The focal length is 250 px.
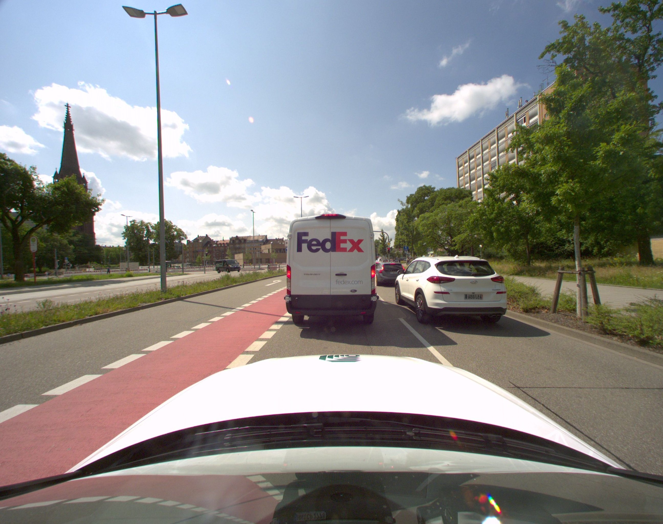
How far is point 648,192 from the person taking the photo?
11899 millimetres

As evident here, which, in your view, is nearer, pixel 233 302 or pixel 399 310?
pixel 399 310

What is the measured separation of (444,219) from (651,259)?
51.8 feet

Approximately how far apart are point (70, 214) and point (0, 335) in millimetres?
26401

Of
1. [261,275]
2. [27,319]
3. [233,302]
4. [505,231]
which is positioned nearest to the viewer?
[27,319]

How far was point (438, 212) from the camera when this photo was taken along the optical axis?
31251mm

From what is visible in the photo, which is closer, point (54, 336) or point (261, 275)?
point (54, 336)

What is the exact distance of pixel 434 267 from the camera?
19.3ft

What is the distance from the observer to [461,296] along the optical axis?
540 centimetres

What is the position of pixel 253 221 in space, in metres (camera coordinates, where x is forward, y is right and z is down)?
(53.26, -17.74, -8.20)

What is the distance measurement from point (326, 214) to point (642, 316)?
5.69m

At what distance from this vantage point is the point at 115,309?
7482mm

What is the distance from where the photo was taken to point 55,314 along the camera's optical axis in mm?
5877

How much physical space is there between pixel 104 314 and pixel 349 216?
7.31 meters

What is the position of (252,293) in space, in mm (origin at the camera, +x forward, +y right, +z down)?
(12244, -4121, 1581)

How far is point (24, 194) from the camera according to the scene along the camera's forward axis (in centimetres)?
2163

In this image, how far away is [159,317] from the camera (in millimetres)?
6861

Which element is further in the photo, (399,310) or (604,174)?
(399,310)

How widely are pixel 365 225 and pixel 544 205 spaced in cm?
459

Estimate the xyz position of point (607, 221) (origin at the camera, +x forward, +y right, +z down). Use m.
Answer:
(13.72, 14.98, -2.13)

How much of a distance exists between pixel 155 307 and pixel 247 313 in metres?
3.68

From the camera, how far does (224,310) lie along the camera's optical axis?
7836 mm

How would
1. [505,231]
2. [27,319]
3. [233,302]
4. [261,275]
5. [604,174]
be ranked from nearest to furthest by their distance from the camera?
[604,174]
[27,319]
[233,302]
[505,231]
[261,275]
